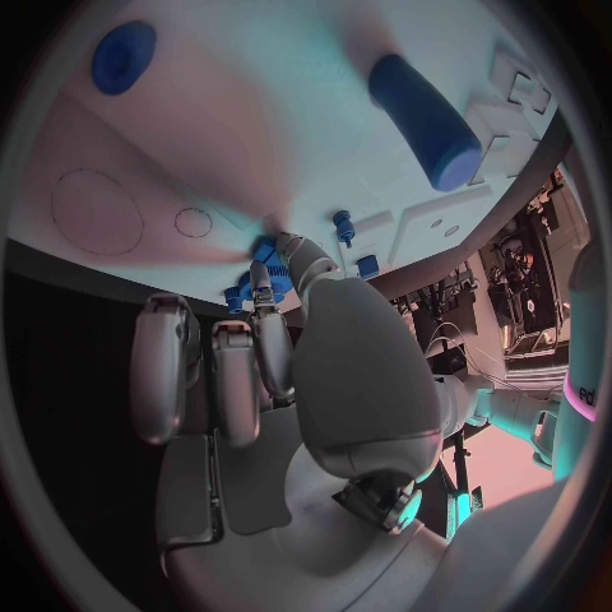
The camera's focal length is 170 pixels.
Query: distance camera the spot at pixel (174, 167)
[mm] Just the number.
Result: 46
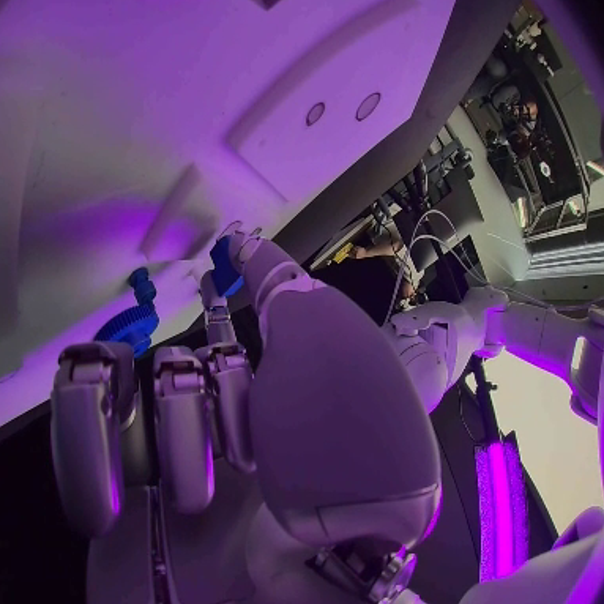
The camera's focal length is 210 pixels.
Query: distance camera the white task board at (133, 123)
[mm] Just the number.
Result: 46
